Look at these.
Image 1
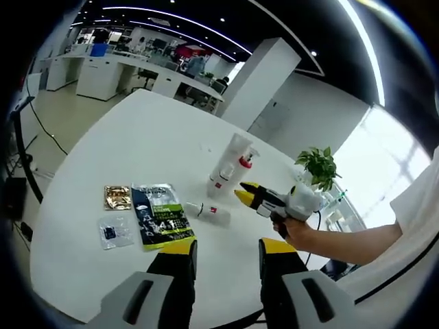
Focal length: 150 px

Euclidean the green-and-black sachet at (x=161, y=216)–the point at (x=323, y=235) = 380mm
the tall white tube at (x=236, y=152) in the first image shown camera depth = 380mm
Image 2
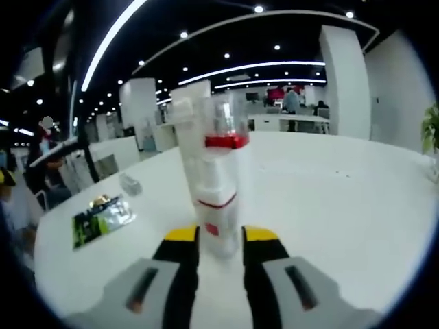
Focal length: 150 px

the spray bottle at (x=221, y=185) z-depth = 109mm
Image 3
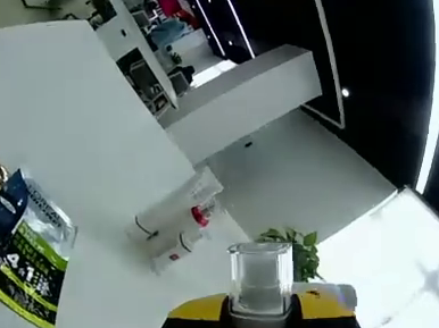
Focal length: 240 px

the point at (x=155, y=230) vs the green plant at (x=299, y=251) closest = The point at (x=155, y=230)
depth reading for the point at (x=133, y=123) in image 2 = 3791mm
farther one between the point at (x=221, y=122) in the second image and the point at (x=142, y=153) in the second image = The point at (x=142, y=153) in the second image
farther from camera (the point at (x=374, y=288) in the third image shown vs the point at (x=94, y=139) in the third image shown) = The point at (x=374, y=288) in the third image shown
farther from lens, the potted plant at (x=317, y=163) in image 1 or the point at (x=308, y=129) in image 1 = The point at (x=308, y=129) in image 1
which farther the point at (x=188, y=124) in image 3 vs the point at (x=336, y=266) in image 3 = The point at (x=188, y=124) in image 3
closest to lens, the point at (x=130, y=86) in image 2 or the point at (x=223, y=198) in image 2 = The point at (x=223, y=198) in image 2
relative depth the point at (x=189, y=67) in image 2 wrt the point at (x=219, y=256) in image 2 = 3908mm
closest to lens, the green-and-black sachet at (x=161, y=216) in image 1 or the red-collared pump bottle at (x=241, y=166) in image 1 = The green-and-black sachet
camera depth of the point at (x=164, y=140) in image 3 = 1047mm
